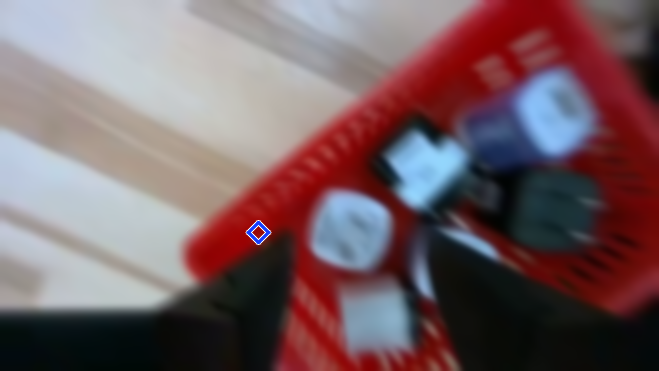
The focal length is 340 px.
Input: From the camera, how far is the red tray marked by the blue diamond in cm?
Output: 15.0
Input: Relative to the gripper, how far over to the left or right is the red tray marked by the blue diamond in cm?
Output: left by 4.2
